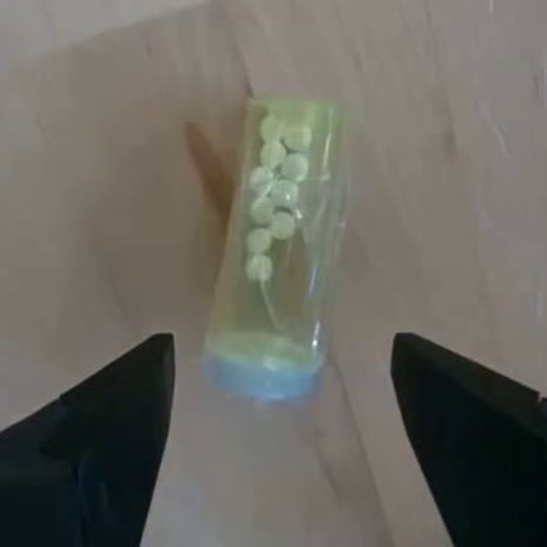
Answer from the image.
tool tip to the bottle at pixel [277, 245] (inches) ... 1.0
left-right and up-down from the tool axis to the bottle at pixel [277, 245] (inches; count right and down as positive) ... [-0.2, -0.8]
